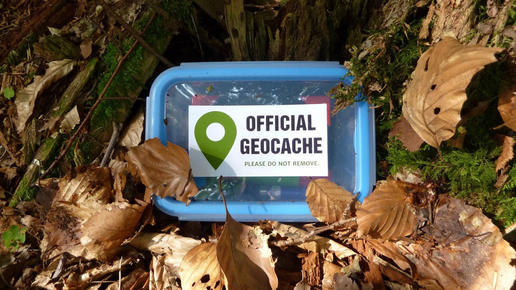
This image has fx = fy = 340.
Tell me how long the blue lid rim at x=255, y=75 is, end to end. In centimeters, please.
Around 20.0 centimeters.

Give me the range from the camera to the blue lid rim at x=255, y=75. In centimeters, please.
Around 29.6 centimeters.

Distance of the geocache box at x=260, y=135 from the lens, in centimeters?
Around 29.1 centimeters.

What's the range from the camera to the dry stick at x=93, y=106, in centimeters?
Around 30.8 centimeters.

